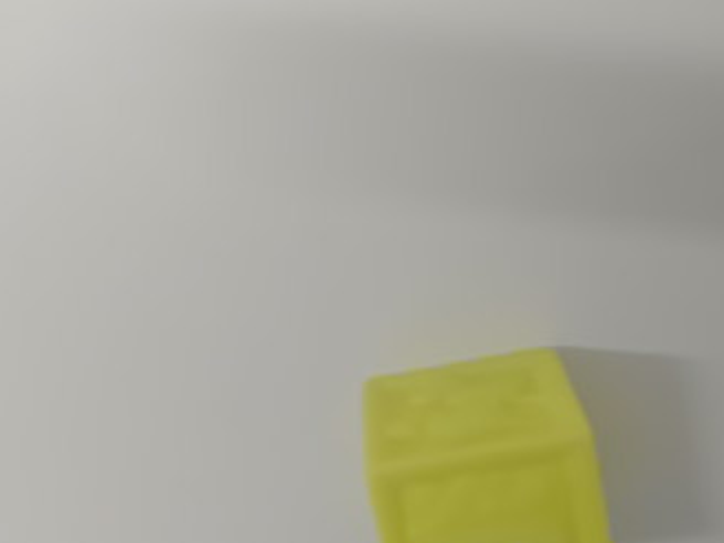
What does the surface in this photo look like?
plain, smooth and light grey
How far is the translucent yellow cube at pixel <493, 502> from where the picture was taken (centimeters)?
26.6 cm, roughly.
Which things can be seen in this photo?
A yellow block with raised edges is on a pale grey surface.
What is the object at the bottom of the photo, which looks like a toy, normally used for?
playing and stacking
